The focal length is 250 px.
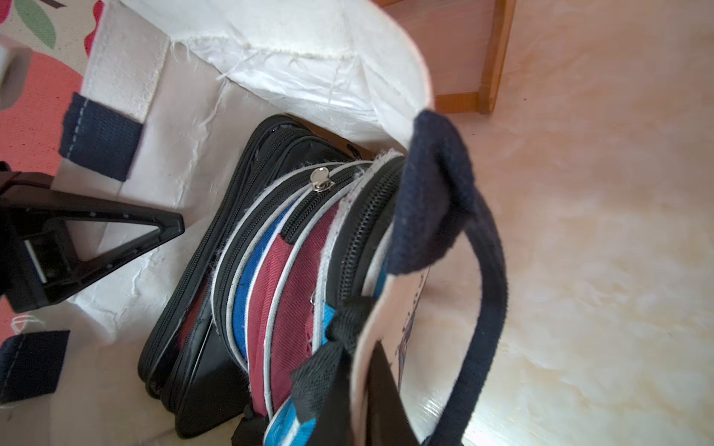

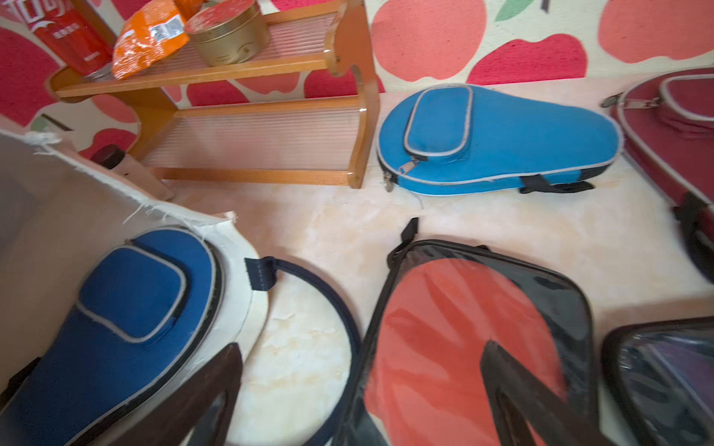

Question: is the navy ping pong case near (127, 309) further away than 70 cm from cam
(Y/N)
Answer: N

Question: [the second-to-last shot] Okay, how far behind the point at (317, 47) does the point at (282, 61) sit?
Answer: 2.2 cm

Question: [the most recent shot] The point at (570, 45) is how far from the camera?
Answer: 38.5 cm

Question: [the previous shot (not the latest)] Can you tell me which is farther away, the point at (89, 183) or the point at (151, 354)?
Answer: the point at (151, 354)

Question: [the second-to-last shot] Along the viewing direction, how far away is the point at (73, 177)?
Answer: 14.8 cm

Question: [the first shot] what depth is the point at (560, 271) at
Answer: 22.8 cm

